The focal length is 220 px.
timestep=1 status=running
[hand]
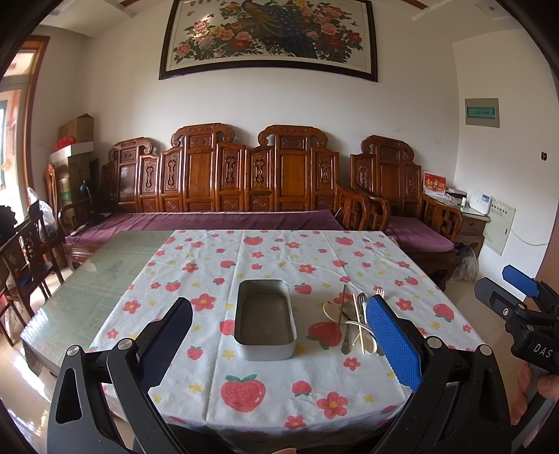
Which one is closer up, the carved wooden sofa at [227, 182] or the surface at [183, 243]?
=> the surface at [183, 243]
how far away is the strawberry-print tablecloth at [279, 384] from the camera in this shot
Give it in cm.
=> roughly 33.0 centimetres
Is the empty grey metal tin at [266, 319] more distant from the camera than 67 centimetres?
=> no
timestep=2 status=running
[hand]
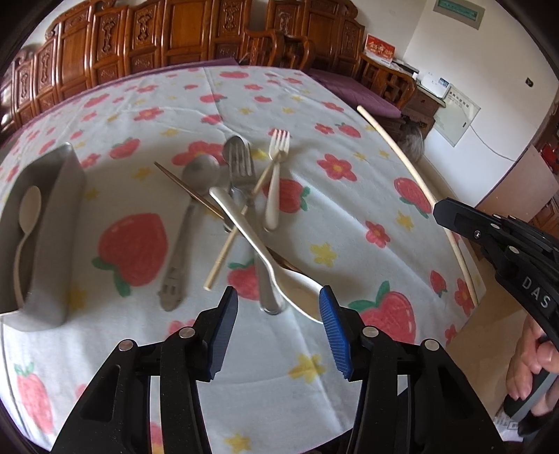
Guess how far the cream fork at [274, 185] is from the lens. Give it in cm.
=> roughly 22.5 centimetres
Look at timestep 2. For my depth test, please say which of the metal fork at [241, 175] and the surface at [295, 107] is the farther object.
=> the surface at [295, 107]
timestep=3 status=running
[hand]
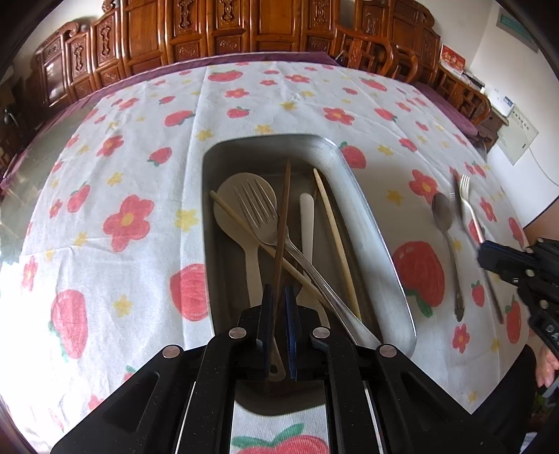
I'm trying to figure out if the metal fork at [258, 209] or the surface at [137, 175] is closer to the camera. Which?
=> the metal fork at [258, 209]
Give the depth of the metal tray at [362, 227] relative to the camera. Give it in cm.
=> roughly 16.3 centimetres
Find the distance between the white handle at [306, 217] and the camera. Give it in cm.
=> roughly 19.4 centimetres
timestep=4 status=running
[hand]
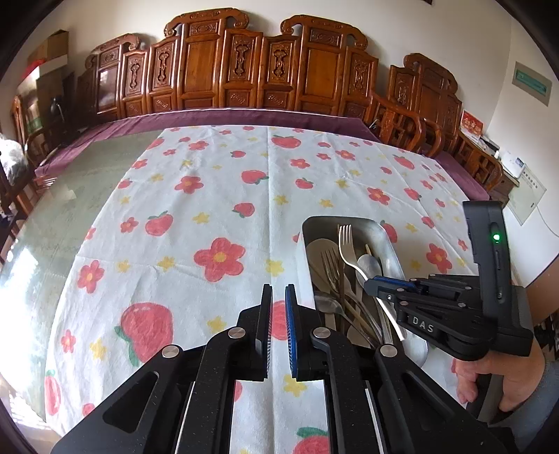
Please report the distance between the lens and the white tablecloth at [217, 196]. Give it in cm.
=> roughly 36.3 centimetres
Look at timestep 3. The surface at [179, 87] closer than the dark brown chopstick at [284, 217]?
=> no
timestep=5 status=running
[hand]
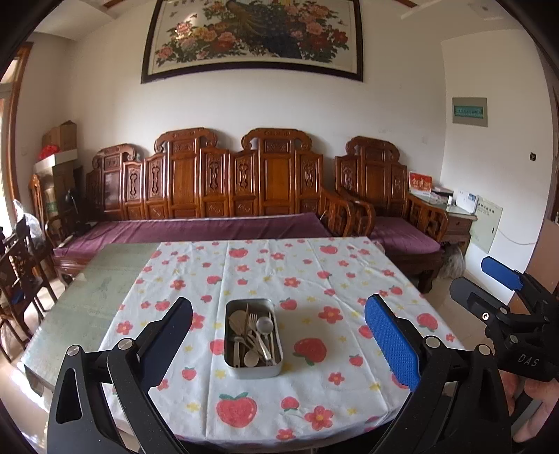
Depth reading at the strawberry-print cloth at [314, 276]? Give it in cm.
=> roughly 74.0 centimetres
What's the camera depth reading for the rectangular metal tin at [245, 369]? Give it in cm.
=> roughly 36.4 centimetres
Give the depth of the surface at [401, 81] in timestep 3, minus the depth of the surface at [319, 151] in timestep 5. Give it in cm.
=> -96.5 centimetres
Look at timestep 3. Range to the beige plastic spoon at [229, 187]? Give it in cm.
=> roughly 18.1 centimetres
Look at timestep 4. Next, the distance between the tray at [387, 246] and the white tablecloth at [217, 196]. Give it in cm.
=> roughly 28.7 centimetres
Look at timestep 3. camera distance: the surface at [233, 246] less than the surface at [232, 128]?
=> yes
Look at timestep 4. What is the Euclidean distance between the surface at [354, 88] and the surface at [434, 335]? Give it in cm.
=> roughly 136.6 centimetres
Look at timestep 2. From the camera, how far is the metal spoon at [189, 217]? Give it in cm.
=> roughly 19.3 centimetres
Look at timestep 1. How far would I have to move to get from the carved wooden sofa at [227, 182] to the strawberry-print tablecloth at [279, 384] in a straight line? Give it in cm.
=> roughly 144.0 centimetres
